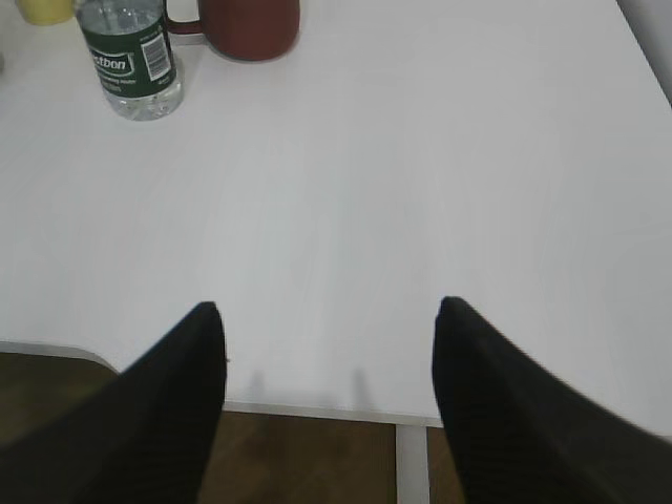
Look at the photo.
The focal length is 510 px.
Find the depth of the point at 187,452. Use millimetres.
92 mm.
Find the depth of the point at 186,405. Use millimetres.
91 mm.
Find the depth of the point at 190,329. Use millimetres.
102 mm.
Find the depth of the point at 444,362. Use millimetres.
111 mm.
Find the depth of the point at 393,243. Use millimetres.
344 mm.
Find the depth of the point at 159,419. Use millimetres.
78 mm.
